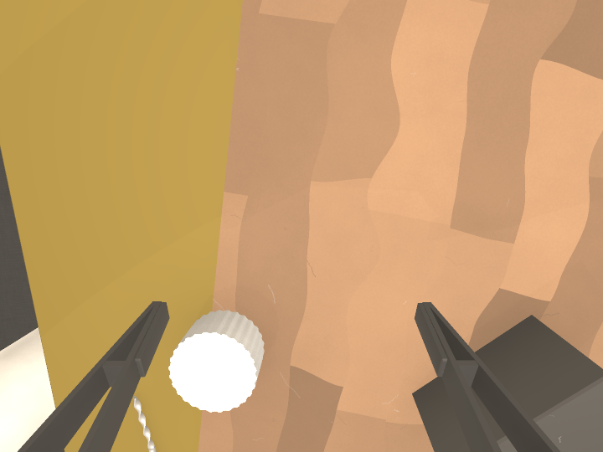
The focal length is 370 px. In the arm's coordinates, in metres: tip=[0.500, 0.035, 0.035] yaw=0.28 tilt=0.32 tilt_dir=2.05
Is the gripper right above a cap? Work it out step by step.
Cap: pixel (218, 362)
Where the gripper would land: (299, 273)
Error right in the picture ≈ -0.033 m
Error up in the picture ≈ -0.031 m
Picture right, in the arm's axes = (cos(yaw), sin(yaw)) = (cos(0.28), sin(0.28)) = (0.961, 0.276)
Picture up, in the arm's axes = (-sin(yaw), cos(yaw)) = (-0.276, 0.961)
Move = error right × picture right + error up × picture up = -0.033 × (0.961, 0.276) + (-0.031) × (-0.276, 0.961) = (-0.023, -0.039) m
Goal = tip + move = (0.500, 0.035) + (-0.023, -0.039) = (0.477, -0.004) m
Distance to move = √((-0.023)² + (-0.039)²) = 0.045 m
Lined up (within 0.02 m)? 0.045 ≥ 0.02, so no
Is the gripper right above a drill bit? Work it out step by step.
Drill bit: pixel (143, 422)
Where the gripper would land: (299, 273)
Error right in the picture ≈ -0.078 m
Error up in the picture ≈ -0.079 m
Picture right, in the arm's axes = (cos(yaw), sin(yaw)) = (cos(0.28), sin(0.28)) = (0.961, 0.276)
Picture up, in the arm's axes = (-sin(yaw), cos(yaw)) = (-0.276, 0.961)
Move = error right × picture right + error up × picture up = -0.078 × (0.961, 0.276) + (-0.079) × (-0.276, 0.961) = (-0.053, -0.097) m
Goal = tip + move = (0.500, 0.035) + (-0.053, -0.097) = (0.447, -0.062) m
Distance to move = √((-0.053)² + (-0.097)²) = 0.111 m
Lined up (within 0.02 m)? 0.111 ≥ 0.02, so no
